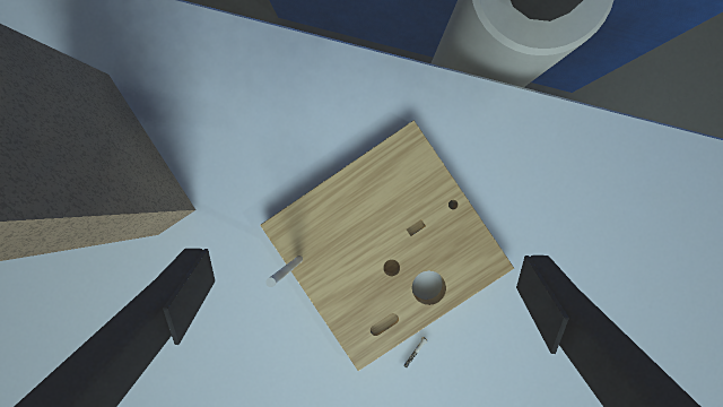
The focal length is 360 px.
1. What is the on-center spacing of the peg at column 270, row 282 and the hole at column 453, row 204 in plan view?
Approx. 4.2 in.
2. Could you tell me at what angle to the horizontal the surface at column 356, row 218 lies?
Approx. 0 deg.
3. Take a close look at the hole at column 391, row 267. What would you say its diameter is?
Approx. 0.4 in.
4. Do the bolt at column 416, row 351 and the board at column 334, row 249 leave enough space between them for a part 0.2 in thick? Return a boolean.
True
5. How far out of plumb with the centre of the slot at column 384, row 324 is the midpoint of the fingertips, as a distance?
Approx. 2.3 in.
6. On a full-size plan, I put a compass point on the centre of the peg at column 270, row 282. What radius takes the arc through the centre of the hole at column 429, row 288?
Approx. 3.4 in.
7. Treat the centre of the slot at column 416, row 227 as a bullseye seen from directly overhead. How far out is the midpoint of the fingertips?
Approx. 1.2 in.
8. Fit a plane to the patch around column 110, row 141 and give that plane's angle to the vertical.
Approx. 0 deg.
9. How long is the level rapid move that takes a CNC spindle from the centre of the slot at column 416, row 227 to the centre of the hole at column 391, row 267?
Approx. 1.2 in.
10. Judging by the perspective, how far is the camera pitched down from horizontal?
Approx. 88 deg.
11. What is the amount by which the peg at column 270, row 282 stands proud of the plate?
Approx. 2.6 in.
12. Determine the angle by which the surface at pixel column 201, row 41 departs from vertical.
Approx. 90 deg.
